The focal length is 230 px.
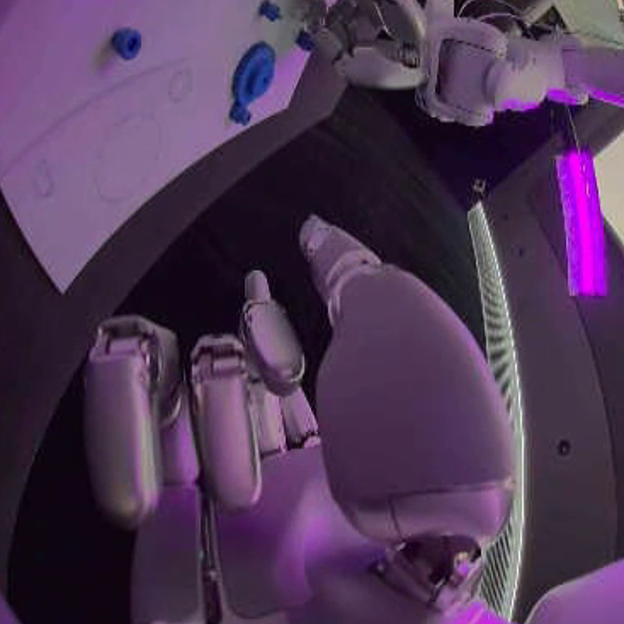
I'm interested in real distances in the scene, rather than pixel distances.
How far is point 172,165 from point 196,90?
6.8 cm

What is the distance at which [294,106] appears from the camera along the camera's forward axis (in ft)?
1.265

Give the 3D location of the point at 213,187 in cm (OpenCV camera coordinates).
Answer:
(-15.4, -15.3, 31.9)

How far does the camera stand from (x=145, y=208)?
20.0 cm

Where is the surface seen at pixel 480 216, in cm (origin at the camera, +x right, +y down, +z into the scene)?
(200.0, -92.2, 220.2)

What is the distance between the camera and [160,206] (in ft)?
0.741

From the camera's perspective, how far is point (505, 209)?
6.104 ft

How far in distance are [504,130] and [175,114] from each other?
3.172m

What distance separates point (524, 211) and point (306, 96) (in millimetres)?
2490

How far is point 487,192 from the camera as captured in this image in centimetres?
226.0

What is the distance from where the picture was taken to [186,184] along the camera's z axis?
24.9 centimetres

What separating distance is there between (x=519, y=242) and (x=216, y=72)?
2.473 m

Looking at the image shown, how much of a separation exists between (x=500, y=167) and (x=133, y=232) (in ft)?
10.973

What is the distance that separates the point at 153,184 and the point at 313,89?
38.6 cm

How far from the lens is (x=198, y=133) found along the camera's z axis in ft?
0.650

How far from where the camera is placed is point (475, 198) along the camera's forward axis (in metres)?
2.356

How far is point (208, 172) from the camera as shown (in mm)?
281

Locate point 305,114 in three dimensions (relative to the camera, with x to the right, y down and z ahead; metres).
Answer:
(-0.020, -0.377, 0.472)
